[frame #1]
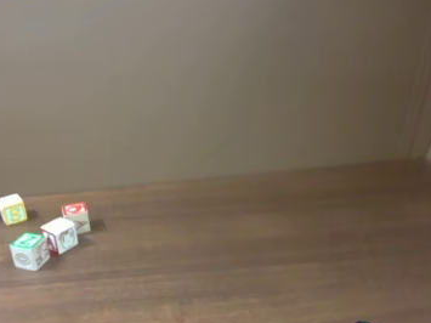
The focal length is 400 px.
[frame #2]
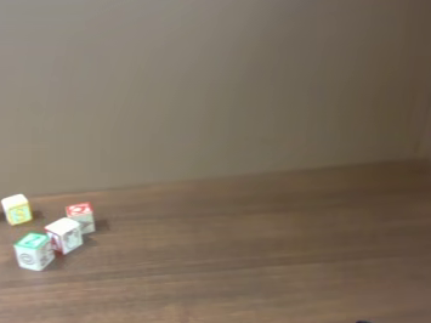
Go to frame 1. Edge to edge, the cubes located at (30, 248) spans 3.9 cm.
